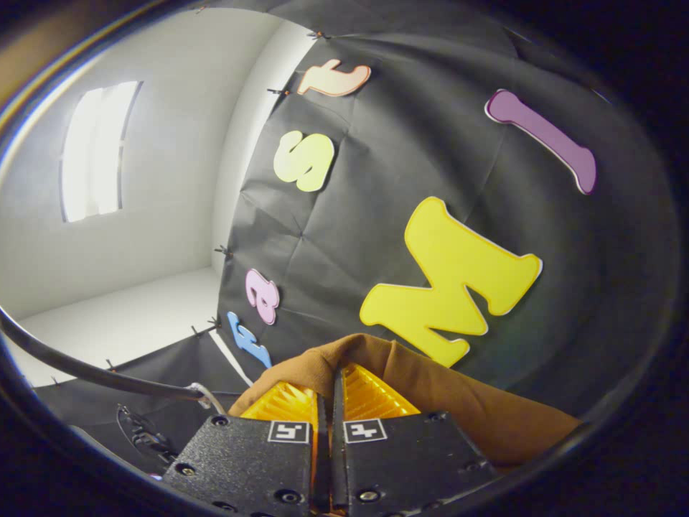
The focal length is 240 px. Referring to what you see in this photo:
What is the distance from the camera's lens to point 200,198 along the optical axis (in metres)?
1.581

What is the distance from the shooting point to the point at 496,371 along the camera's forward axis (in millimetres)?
371

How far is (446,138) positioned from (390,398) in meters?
0.504

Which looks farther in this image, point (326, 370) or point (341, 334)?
point (341, 334)

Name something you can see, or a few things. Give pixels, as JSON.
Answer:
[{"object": "brown garment", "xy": [441, 391]}, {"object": "rail", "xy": [80, 367]}]

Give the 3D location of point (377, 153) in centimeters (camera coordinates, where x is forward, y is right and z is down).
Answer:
(49.5, 8.4, -28.4)

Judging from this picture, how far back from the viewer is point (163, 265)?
1.592 metres

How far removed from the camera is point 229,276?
36.36 inches

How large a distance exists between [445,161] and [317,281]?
473mm

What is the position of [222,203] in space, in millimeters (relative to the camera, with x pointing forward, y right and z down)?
(1568, -944, -495)

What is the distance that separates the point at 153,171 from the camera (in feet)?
3.690

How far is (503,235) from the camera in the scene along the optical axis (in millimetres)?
357

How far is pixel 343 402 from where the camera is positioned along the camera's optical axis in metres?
0.087

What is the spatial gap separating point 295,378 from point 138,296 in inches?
82.36

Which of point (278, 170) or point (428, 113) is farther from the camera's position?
point (278, 170)

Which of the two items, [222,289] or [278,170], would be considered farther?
[222,289]

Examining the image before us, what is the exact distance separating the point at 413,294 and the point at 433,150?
0.350m

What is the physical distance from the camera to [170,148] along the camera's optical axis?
112.7cm
